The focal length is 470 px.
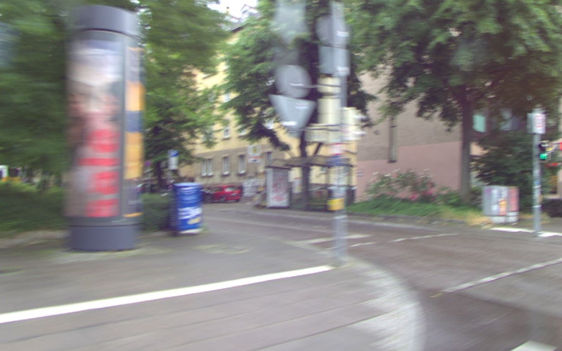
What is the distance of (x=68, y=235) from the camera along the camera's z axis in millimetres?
9473

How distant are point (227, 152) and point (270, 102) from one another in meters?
19.7

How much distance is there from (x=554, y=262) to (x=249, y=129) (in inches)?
878

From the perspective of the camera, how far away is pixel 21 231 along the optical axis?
1072cm

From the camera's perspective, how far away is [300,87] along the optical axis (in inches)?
345

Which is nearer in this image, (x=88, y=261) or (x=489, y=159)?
(x=88, y=261)

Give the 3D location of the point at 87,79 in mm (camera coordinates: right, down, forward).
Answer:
(-3868, -1851, 9386)

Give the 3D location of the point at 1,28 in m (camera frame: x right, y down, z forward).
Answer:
(-1.25, -0.63, 2.09)

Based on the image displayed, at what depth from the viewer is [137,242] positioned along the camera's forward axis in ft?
32.9

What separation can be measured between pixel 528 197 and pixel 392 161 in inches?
486

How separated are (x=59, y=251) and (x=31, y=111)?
395 cm

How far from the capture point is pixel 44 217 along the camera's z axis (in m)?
11.3

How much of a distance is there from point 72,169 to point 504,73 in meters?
17.7

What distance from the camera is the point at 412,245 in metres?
11.7

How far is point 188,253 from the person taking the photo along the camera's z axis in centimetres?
960

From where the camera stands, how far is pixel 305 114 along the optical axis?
880 cm

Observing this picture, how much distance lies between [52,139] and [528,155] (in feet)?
56.7

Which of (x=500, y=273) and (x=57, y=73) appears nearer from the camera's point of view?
(x=500, y=273)

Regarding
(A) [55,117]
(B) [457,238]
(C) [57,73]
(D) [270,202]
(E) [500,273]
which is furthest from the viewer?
(D) [270,202]

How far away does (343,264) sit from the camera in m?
8.51

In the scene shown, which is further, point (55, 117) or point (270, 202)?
point (270, 202)

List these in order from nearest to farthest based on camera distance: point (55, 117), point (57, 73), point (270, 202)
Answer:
point (55, 117)
point (57, 73)
point (270, 202)

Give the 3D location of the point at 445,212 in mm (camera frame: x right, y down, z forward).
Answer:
(6221, 1374, 18014)
